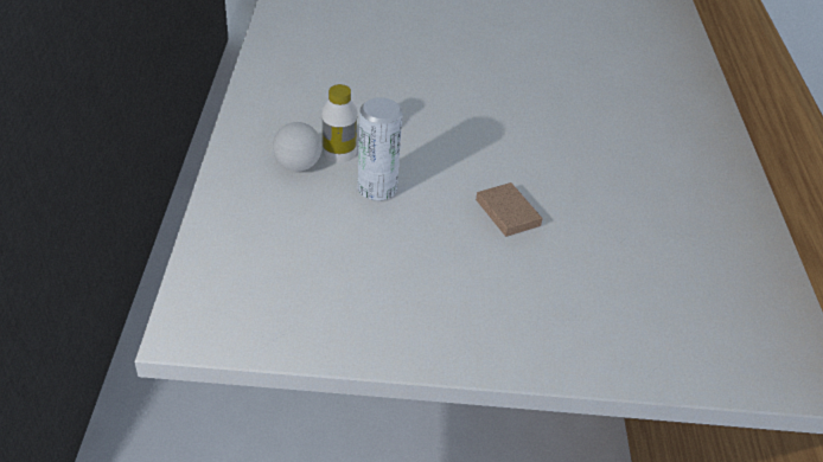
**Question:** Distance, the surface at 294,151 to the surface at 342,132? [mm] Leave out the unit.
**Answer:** 73

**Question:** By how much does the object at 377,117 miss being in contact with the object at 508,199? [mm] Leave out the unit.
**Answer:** 105

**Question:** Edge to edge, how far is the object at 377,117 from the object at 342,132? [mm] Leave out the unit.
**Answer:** 45

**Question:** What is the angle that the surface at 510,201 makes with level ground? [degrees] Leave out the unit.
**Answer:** 0

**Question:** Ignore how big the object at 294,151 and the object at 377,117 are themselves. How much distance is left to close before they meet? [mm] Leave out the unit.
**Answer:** 59

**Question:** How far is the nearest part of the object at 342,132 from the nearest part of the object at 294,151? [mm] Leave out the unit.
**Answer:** 8

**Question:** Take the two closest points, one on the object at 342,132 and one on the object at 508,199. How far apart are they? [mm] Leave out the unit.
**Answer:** 183

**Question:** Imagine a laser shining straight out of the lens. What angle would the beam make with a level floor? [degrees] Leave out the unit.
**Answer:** 43

